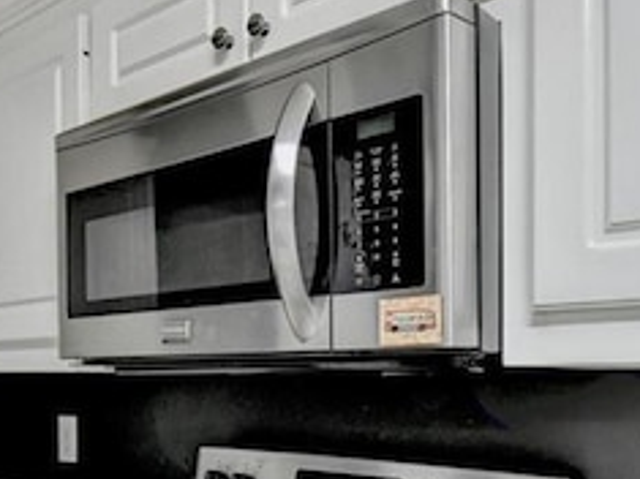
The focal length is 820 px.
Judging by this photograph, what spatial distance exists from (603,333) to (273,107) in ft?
1.70

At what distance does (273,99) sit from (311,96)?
9cm

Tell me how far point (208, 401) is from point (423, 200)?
0.86m

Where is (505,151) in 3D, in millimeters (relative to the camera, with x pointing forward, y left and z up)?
(1004, -219, 99)

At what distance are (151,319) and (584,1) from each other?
0.73m

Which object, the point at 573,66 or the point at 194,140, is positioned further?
the point at 194,140

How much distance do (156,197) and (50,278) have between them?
17.1 inches

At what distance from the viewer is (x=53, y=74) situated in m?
1.62

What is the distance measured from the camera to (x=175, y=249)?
1.24m

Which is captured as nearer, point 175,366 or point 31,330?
point 175,366

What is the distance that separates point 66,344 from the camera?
1393 millimetres

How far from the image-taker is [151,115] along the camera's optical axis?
4.26 feet

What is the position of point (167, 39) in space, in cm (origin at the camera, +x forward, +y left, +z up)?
(137, 24, 31)

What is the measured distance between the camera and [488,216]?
99 cm

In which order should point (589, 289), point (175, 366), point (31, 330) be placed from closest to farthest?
point (589, 289), point (175, 366), point (31, 330)

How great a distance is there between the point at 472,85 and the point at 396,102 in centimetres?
9

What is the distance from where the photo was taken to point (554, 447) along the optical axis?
1170 mm

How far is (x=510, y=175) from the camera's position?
3.26 feet

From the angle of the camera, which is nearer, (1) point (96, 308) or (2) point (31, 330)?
(1) point (96, 308)

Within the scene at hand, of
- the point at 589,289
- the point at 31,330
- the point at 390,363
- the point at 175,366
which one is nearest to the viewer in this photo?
the point at 589,289

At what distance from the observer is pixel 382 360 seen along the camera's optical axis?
41.2 inches

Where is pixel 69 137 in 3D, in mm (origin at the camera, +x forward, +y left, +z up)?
(1435, 428, 166)

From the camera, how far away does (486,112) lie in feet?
3.29
